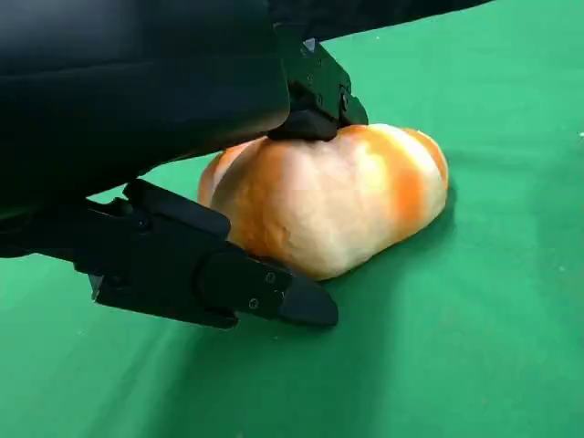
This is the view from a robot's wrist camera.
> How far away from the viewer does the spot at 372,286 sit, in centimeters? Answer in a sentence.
The range from the camera to the spot at 372,286 is 13.6 centimeters.
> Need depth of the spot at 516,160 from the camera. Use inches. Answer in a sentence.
The spot at 516,160 sits 6.4 inches from the camera.
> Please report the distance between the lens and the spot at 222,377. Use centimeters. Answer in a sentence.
The camera sees the spot at 222,377 at a depth of 12.8 centimeters.
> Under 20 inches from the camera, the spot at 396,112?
Yes
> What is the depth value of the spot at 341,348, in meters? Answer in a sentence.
The spot at 341,348 appears at a camera distance of 0.121 meters.
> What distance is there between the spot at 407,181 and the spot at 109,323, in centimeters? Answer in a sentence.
As the crow flies, the spot at 407,181 to the spot at 109,323 is 15.3 centimeters.
